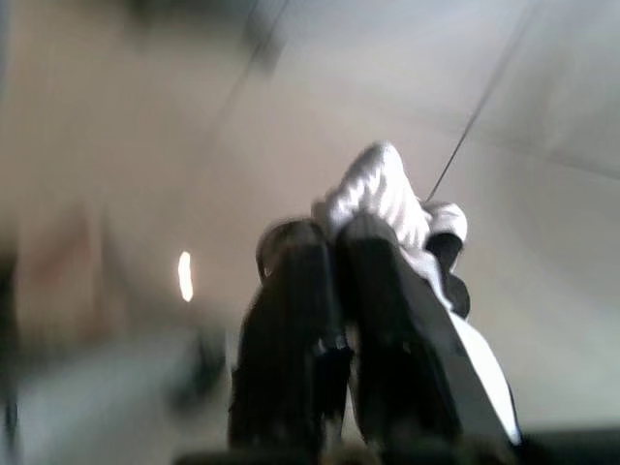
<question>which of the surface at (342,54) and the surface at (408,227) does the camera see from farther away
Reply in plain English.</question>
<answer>Of the surface at (342,54) and the surface at (408,227), the more distant from the viewpoint is the surface at (342,54).</answer>
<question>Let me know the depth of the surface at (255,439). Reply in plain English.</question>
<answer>The surface at (255,439) is at a depth of 6.9cm.</answer>
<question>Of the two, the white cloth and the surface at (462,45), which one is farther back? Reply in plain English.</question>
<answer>Of the white cloth and the surface at (462,45), the one farther from the camera is the surface at (462,45).</answer>
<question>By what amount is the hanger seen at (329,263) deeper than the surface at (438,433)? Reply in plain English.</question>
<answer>I don't see any hanger in this image.</answer>
